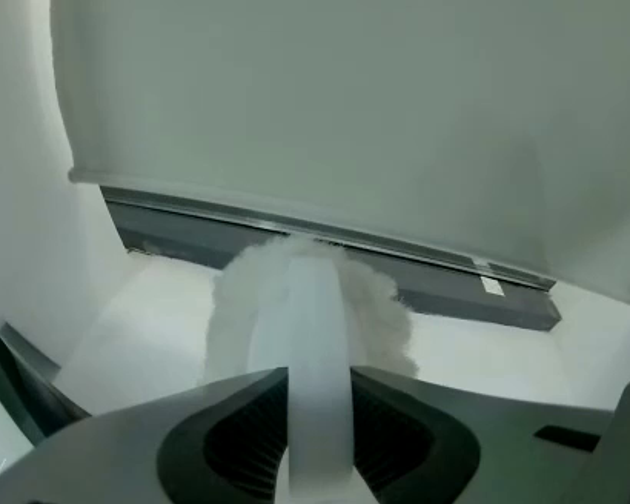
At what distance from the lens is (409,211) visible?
0.404 metres

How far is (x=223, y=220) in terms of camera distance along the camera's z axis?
408 millimetres

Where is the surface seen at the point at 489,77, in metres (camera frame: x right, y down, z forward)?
(0.262, -0.262, 0.253)

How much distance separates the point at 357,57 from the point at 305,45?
0.077 m

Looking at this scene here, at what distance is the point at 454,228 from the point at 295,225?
0.994 ft

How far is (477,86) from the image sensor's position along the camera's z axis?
0.867 ft

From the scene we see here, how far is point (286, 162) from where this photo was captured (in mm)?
382

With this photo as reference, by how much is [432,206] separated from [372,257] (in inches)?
5.86

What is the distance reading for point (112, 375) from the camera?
0.231m

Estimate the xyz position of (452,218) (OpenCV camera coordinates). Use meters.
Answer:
(0.258, -0.063, 0.399)

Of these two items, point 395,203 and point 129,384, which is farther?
point 395,203

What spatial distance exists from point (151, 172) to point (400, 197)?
1.670 feet

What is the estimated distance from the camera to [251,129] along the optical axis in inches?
13.95

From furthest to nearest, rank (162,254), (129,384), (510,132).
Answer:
(162,254)
(510,132)
(129,384)

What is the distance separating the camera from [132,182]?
1.440 ft

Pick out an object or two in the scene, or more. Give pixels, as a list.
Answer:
- flat white handle [317,386]

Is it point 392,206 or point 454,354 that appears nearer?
point 454,354

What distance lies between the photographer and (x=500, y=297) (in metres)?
0.341
